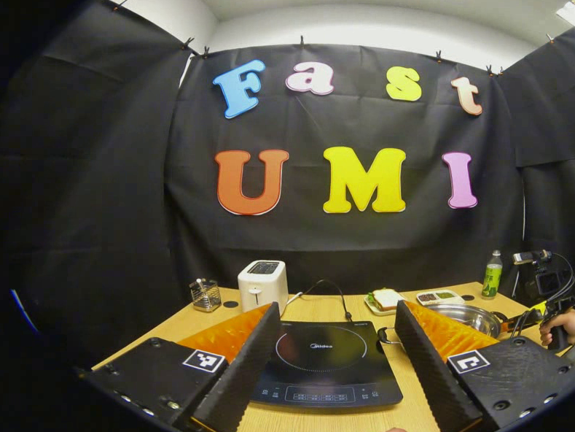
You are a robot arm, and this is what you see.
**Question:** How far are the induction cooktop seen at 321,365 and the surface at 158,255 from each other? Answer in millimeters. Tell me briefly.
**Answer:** Roughly 823 mm.

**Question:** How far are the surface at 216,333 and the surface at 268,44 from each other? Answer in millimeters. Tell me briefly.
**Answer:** Roughly 1512 mm.

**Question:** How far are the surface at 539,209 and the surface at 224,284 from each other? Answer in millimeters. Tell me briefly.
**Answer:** Roughly 1607 mm.

